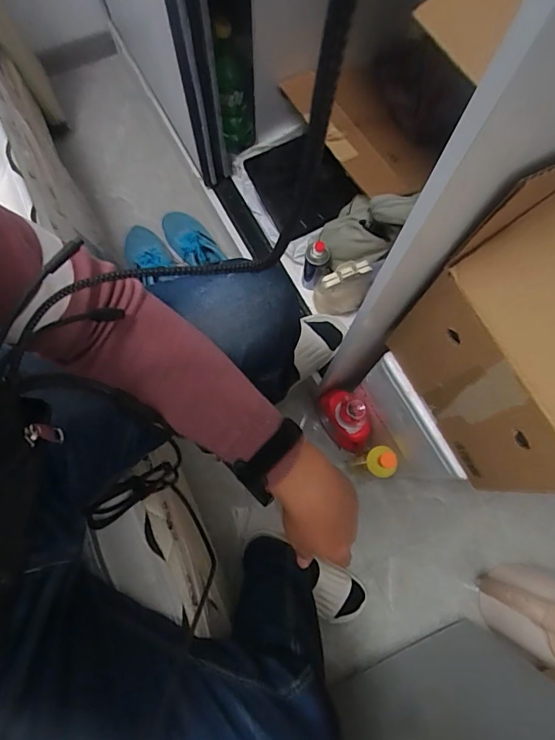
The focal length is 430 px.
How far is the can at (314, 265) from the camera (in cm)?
94.1
